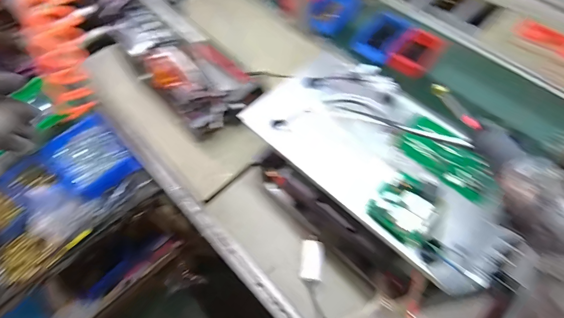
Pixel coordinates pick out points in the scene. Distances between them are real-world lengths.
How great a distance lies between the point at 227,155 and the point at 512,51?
1.024 meters

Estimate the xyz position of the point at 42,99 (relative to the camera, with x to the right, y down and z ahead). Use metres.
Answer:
(-0.652, -0.162, 0.865)

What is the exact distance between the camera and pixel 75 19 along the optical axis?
4.070 ft

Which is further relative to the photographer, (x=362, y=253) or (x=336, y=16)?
(x=336, y=16)

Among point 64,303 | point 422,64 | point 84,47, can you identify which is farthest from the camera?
point 84,47

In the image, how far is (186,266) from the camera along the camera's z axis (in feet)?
4.604

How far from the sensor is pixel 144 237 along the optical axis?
1088 mm

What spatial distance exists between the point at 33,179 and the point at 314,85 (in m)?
0.760

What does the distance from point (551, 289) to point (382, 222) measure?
34.7 cm

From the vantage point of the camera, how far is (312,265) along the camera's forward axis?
0.697 metres

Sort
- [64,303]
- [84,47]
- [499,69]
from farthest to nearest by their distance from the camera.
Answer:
[84,47] > [64,303] > [499,69]

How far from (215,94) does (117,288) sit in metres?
0.741

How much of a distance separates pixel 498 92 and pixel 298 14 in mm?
666

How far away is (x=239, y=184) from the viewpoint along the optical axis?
0.848 metres

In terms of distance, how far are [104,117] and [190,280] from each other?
0.842 meters

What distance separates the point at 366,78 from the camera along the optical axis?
2.037 ft

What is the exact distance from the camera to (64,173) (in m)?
0.815

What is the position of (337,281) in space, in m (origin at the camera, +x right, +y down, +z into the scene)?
(0.151, 0.331, 0.864)

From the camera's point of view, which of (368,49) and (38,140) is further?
(368,49)

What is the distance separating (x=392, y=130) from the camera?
1.866 feet

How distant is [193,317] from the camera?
1.333m

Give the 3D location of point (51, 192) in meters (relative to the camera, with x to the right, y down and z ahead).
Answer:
(-0.563, 0.082, 0.777)

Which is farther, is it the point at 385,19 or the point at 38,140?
the point at 385,19
